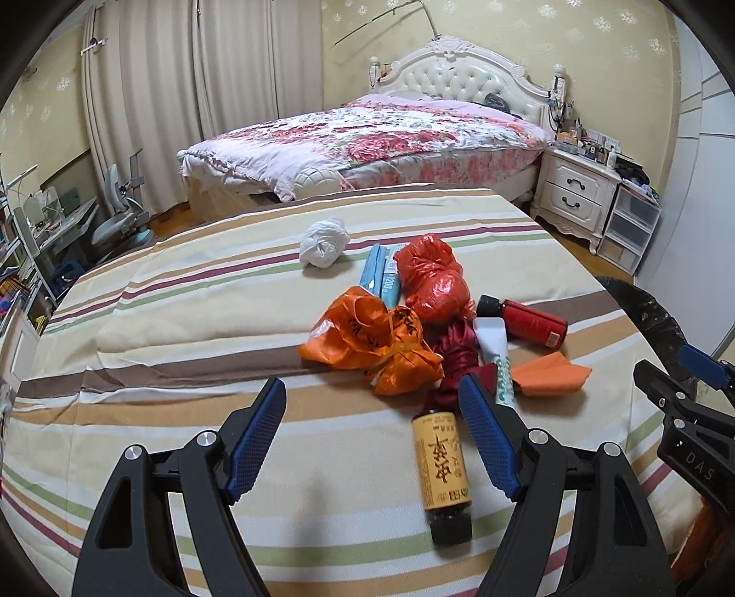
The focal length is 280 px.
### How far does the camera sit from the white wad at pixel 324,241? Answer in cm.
about 24.2 centimeters

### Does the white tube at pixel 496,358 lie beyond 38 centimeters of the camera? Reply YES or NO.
NO

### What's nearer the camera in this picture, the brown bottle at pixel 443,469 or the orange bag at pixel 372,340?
the brown bottle

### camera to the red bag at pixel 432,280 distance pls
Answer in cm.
about 19.1 centimeters

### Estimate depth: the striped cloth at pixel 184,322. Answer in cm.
about 21.3 centimeters

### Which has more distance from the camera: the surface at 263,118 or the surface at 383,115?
the surface at 263,118

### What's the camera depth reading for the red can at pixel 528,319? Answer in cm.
about 17.5 centimeters

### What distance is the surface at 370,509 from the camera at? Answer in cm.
about 11.7 centimeters

